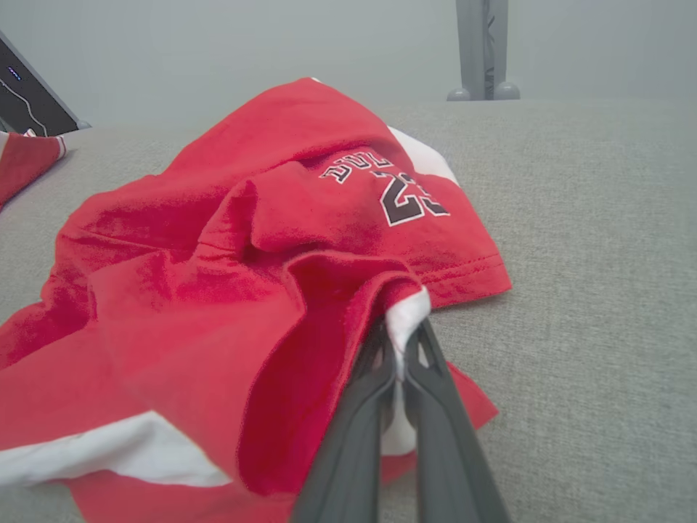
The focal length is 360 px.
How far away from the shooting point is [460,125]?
27.2cm

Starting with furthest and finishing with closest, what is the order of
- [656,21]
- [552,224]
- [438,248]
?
1. [656,21]
2. [552,224]
3. [438,248]

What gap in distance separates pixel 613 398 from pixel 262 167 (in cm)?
18.2

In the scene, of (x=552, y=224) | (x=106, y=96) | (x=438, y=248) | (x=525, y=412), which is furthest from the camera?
(x=106, y=96)

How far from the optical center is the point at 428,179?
0.20 metres

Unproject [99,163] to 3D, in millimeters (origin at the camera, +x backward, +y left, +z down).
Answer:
(-401, 251, -98)

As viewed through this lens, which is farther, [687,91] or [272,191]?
[687,91]

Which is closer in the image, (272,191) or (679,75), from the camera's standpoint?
(272,191)

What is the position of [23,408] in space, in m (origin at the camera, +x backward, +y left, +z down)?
(-0.156, 0.135, 0.061)

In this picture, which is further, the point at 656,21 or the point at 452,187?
the point at 656,21

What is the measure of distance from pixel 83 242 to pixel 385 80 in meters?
0.51

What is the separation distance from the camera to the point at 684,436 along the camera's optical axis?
4.07 inches

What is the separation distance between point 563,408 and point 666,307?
6.6cm

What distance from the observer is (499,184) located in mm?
209

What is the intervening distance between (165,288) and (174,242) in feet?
0.14

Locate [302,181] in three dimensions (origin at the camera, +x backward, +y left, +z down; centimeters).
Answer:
(-15.8, 1.9, -3.4)

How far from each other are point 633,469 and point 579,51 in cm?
53.8

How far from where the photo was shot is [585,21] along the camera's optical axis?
1.404 feet

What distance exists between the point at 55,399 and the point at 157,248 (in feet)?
0.26

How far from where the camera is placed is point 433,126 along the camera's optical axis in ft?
0.92

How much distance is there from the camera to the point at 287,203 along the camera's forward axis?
14.9 cm

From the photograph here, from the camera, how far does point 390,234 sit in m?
0.15

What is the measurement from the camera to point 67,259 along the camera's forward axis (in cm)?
20.5
